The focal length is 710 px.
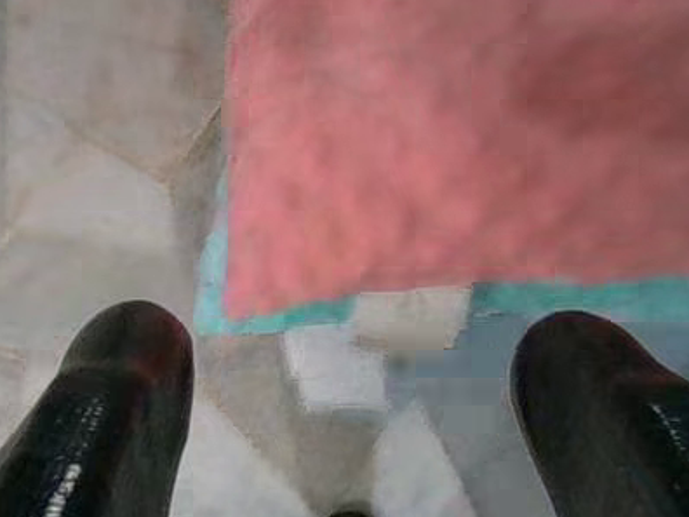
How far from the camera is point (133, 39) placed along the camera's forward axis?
77.7cm

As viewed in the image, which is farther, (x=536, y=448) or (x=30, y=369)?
(x=30, y=369)

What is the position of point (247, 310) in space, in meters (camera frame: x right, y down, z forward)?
(-0.038, 0.020, 0.274)

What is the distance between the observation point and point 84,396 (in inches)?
2.78

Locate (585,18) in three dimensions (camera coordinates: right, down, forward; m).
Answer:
(0.081, -0.081, 0.246)

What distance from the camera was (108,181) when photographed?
73.8 cm

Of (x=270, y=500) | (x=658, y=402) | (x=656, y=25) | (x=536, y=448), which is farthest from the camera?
(x=270, y=500)

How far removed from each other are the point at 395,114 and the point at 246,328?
0.488ft

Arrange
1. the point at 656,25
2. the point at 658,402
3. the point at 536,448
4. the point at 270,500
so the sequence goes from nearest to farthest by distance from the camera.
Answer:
the point at 658,402
the point at 536,448
the point at 656,25
the point at 270,500

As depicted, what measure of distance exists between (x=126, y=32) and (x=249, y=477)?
495mm

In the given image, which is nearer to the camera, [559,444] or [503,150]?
[559,444]

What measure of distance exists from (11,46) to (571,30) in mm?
708

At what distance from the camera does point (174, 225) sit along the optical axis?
0.727 m

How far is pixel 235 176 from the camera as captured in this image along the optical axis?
27.3cm

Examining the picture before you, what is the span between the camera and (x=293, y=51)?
0.267 m

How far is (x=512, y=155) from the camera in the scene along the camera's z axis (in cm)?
24.7

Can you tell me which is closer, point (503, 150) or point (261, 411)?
point (503, 150)

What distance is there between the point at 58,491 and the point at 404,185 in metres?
0.205

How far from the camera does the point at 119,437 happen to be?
6.8cm

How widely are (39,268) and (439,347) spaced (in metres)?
0.568

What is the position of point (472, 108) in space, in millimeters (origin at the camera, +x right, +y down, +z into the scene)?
(44, -51, 249)

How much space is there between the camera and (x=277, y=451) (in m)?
0.671
